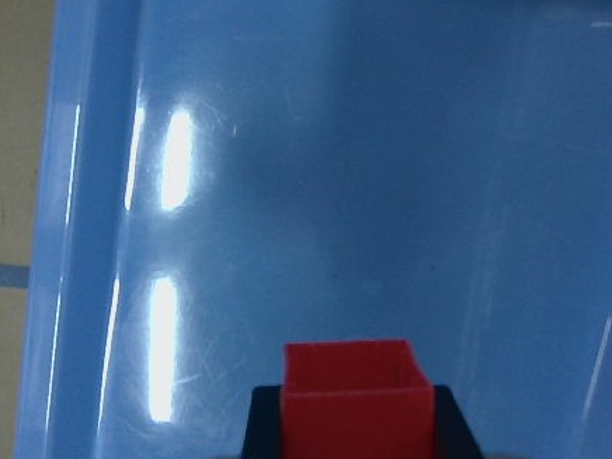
depth of the spot at (282,392) ... 144 millimeters
distance from camera to the spot at (503,134) ... 265 millimeters
the spot at (507,343) depth ... 289 millimeters
the spot at (461,193) camera distance ... 270 millimeters
the spot at (430,386) or the spot at (0,96) farther away ... the spot at (0,96)
